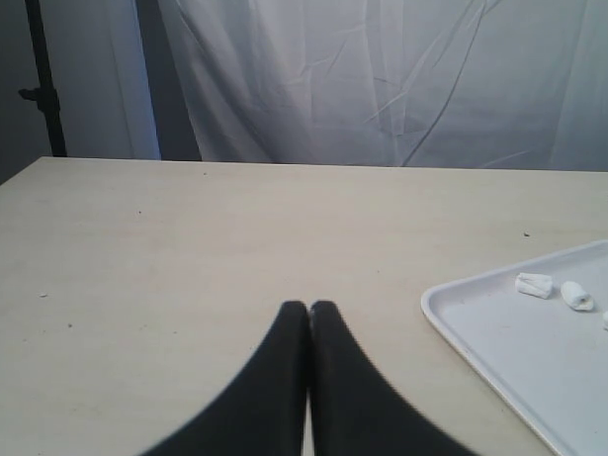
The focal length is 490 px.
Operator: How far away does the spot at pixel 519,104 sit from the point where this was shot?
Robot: 74.7cm.
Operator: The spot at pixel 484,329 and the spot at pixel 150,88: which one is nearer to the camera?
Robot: The spot at pixel 484,329.
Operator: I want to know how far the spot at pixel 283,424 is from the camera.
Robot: 6.9cm.
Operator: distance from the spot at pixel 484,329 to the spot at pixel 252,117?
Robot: 55.7cm.
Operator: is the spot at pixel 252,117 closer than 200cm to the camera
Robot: Yes.
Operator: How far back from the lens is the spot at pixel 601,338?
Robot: 38.6cm.
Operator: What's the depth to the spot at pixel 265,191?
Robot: 61.3cm.
